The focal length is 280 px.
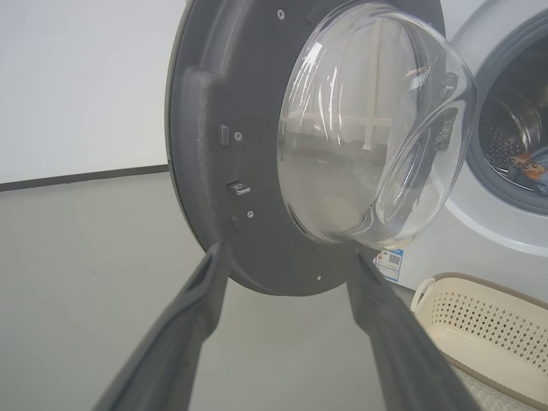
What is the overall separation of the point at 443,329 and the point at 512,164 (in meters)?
0.384

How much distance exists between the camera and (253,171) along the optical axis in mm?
259

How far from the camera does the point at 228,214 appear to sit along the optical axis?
256 millimetres

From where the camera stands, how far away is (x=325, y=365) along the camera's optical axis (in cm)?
56.1

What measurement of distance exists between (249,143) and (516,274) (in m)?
0.593

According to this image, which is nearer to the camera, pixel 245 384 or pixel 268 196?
pixel 268 196

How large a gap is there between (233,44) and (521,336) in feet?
2.313

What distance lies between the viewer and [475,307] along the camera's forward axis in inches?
21.84

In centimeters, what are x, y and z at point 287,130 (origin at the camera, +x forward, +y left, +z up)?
(26.3, -1.4, 7.1)

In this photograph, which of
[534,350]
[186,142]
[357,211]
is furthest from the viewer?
[534,350]

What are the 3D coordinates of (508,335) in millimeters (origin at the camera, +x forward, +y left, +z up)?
(520, -473, -265)

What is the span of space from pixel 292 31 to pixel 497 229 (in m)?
0.542

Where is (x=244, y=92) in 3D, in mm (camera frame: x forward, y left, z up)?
(228, 24, 92)

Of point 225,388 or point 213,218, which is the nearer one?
point 213,218

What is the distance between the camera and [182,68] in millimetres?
221

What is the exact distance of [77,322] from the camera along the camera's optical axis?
0.702m

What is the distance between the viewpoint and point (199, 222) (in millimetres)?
260

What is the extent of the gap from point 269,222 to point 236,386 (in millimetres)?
424

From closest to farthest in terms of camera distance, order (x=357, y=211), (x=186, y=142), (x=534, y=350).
(x=186, y=142), (x=357, y=211), (x=534, y=350)

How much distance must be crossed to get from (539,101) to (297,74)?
0.734 meters

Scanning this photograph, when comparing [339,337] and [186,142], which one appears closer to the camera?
[186,142]

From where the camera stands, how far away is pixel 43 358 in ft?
2.036

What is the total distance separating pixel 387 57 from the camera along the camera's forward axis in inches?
10.80
